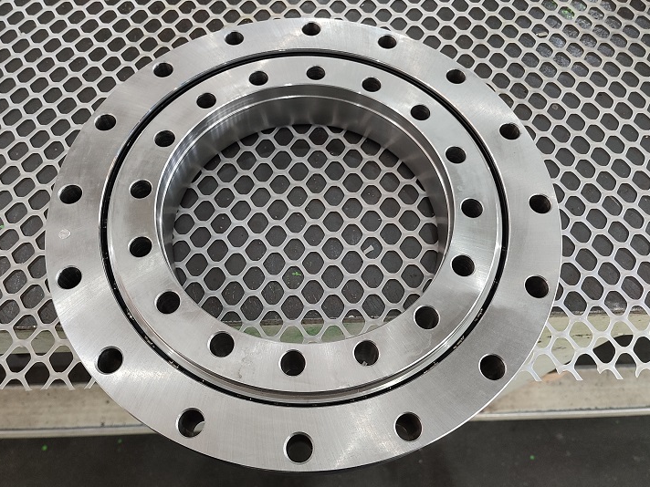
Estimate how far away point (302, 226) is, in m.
0.341
